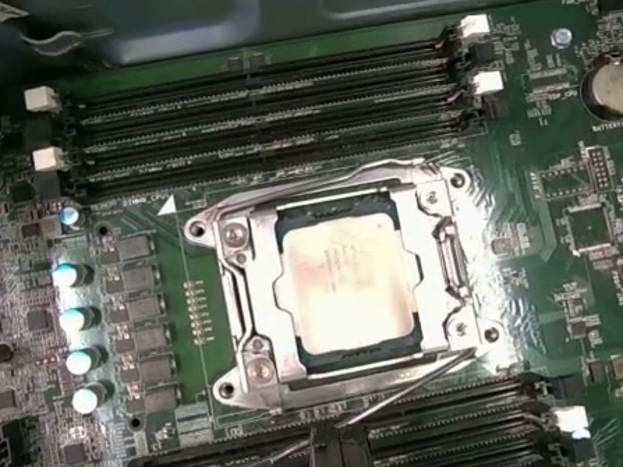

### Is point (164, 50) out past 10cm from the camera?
Yep.

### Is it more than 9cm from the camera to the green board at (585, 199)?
Yep.

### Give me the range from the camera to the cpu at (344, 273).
About 18.6cm.

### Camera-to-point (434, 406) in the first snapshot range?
About 19.0cm.

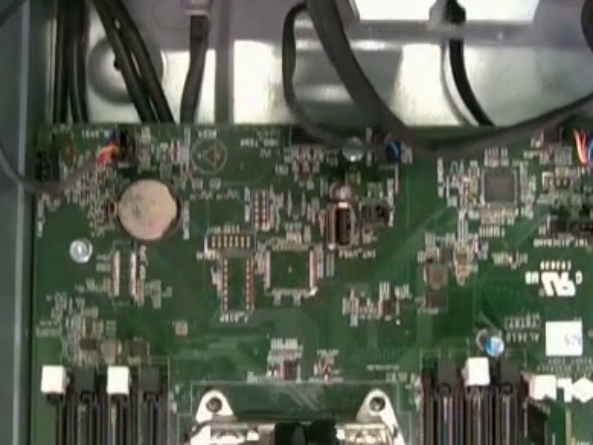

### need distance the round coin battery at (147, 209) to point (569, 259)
About 14.8cm.

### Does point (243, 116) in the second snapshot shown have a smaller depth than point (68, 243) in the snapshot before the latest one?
Nope.

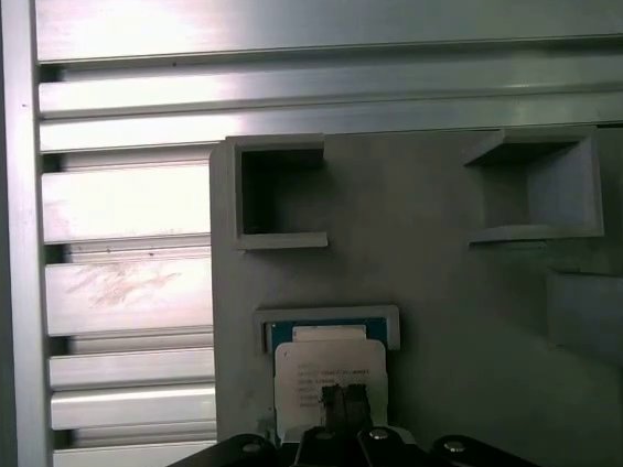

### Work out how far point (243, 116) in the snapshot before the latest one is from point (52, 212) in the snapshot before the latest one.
About 7.6cm.

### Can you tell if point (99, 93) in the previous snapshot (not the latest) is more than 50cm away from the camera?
Nope.

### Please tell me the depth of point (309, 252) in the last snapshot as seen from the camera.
About 18.4cm.

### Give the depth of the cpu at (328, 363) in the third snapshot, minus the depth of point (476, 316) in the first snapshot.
-2.9cm.

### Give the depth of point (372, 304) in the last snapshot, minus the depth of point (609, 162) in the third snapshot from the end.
-2.9cm.

